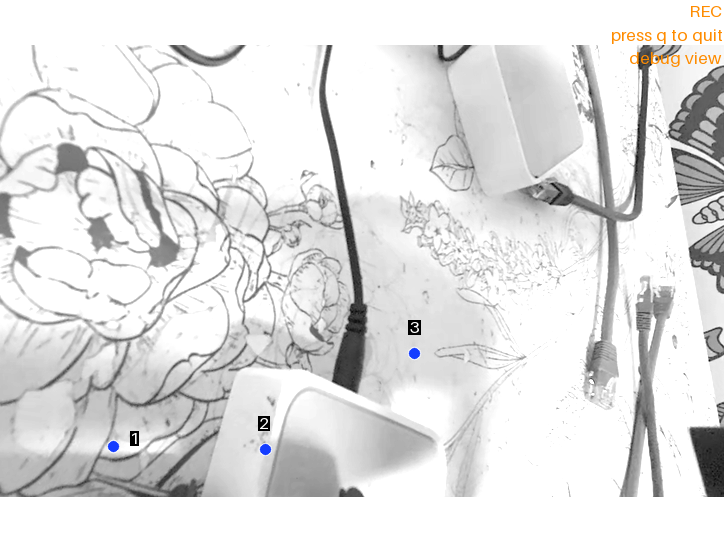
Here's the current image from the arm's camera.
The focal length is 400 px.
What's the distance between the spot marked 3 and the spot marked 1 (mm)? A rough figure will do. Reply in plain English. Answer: The spot marked 1 lies at a distance from the spot marked 3 of about 115 millimeters.
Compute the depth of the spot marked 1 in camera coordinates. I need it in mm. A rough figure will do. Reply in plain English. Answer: Measured from the camera, the spot marked 1 is 78 millimeters away.
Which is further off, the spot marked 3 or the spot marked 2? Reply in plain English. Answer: When the spot marked 3 and the spot marked 2 are compared by camera distance, the farther is the spot marked 3.
